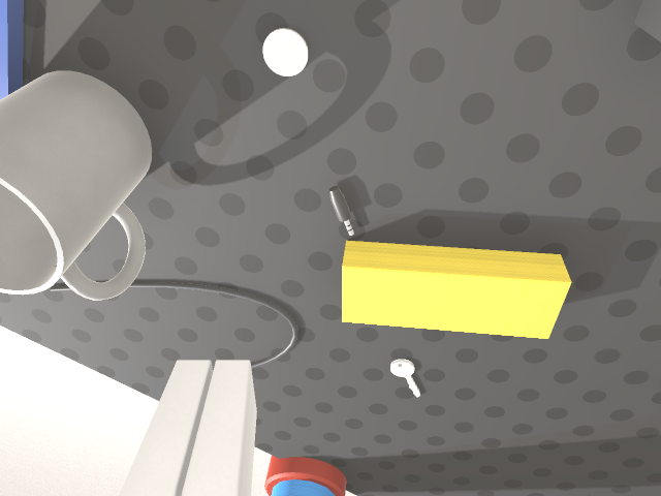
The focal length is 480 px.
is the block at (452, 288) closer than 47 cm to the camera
Yep.

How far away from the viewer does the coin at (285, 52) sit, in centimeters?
24.8 cm.

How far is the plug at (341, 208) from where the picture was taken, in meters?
0.297 m.

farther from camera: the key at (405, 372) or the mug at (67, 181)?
The key.

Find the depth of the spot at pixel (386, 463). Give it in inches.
19.7 in.

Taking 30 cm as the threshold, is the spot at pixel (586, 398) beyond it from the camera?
Yep.

